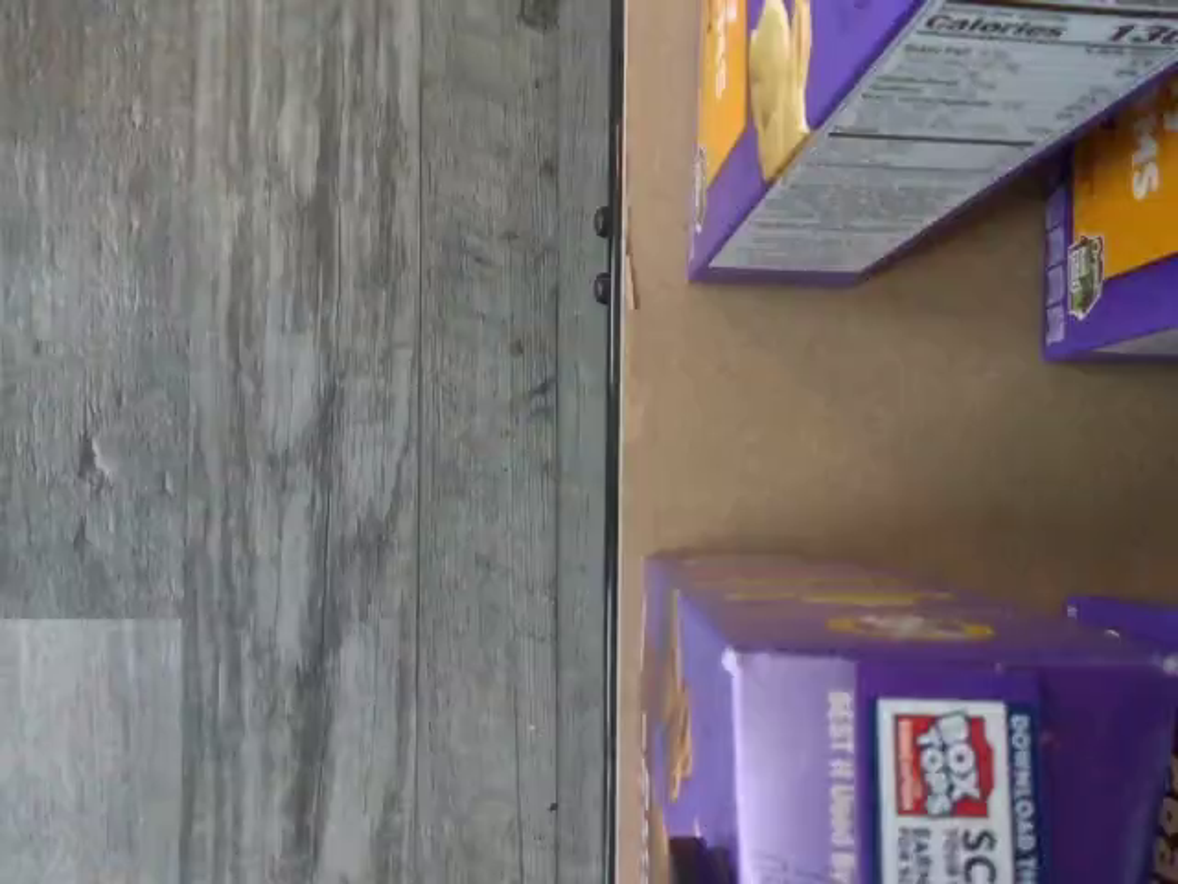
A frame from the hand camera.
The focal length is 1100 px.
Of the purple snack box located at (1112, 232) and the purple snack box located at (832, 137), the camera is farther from the purple snack box located at (1112, 232).
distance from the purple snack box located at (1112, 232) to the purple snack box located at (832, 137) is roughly 12.9 centimetres
